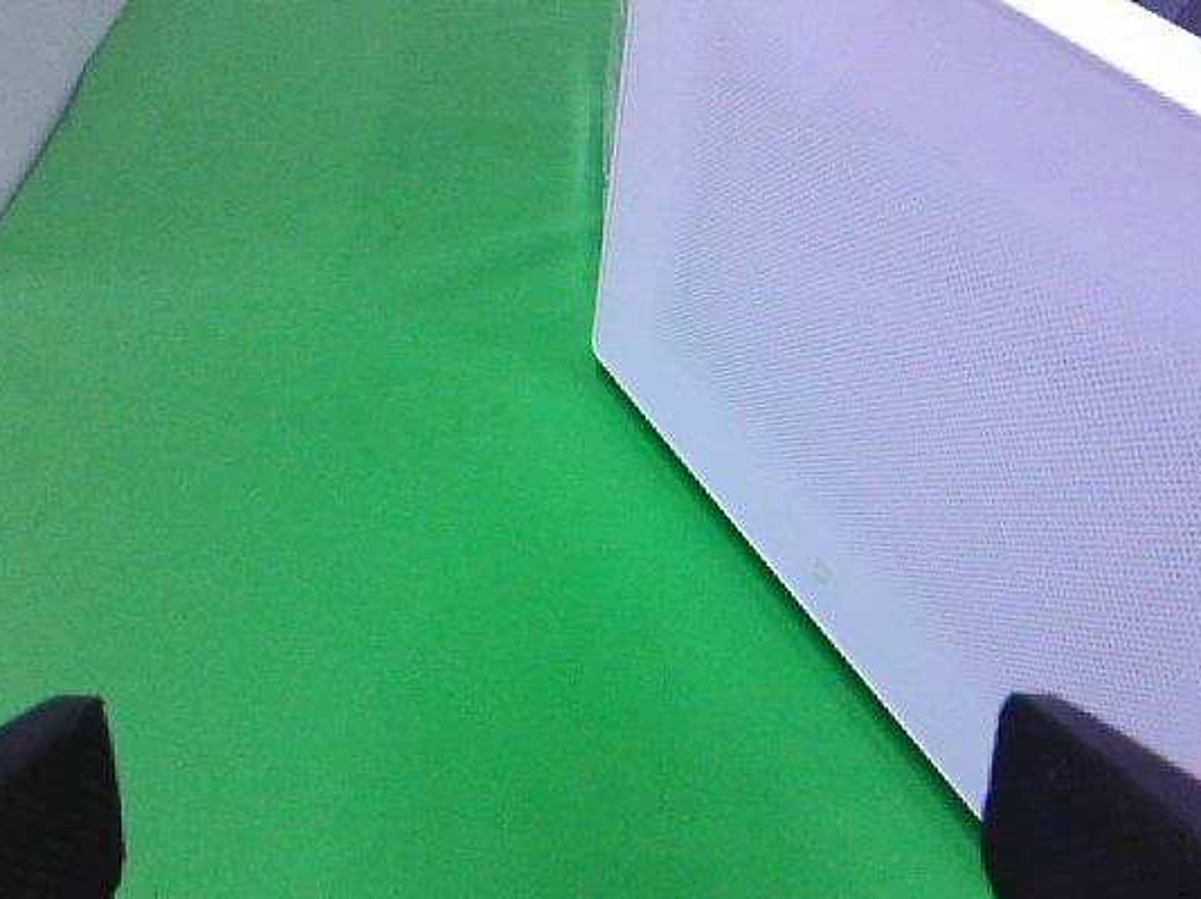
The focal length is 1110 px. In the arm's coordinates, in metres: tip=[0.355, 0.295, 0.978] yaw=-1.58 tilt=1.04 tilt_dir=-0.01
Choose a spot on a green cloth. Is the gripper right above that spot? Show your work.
Green cloth: at (259, 455)
Where the gripper would land: below the image
Error right in the image ≈ -0.122 m
Error up in the image ≈ 0.254 m
Image right, in the arm's axes = (cos(yaw), sin(yaw)) = (cos(-1.58), sin(-1.58)) = (-0.009, -1.000)
Image up, in the arm's axes = (-sin(yaw), cos(yaw)) = (1.000, -0.009)
Move = error right × image right + error up × image up = -0.122 × (-0.009, -1.000) + 0.254 × (1.000, -0.009) = (0.255, 0.120) m
Goal = tip + move = (0.355, 0.295) + (0.255, 0.120) = (0.610, 0.415) m
Length of the move = √(0.255² + 0.120²) = 0.282 m
Lined up (within 0.02 m)? 0.282 ≥ 0.02, so no
